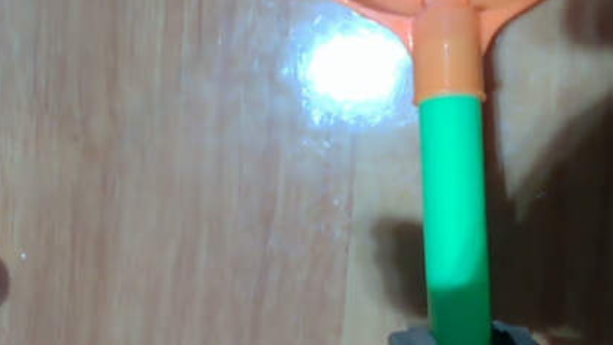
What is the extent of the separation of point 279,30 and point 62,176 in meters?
0.111

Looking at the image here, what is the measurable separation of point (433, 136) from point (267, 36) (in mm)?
98

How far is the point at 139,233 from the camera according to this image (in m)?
0.283

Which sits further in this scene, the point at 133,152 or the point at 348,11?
the point at 133,152

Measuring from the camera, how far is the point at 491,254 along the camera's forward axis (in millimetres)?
252

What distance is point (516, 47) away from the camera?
0.238m

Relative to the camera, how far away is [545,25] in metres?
0.235

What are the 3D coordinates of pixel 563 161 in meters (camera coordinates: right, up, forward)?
(0.094, 0.004, 0.241)

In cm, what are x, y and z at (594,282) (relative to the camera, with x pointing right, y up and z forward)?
(10.9, -4.1, 24.6)

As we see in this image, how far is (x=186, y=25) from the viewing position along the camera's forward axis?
0.263 m

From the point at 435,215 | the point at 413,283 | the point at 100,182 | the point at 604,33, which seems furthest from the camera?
the point at 100,182

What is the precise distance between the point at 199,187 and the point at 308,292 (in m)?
0.062

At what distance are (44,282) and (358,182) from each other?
0.480 feet

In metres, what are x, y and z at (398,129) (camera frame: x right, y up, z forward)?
(0.035, 0.017, 0.252)

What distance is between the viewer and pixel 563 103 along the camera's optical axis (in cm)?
23.8

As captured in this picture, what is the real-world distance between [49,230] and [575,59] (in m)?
0.223

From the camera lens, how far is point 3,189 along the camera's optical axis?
0.294 m

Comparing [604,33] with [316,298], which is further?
[316,298]

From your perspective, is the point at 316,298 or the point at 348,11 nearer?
the point at 348,11

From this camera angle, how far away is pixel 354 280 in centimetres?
26.6

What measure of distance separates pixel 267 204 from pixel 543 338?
0.395 feet

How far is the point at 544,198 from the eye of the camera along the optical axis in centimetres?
24.5

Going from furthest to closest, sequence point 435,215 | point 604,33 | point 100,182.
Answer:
point 100,182 > point 604,33 > point 435,215
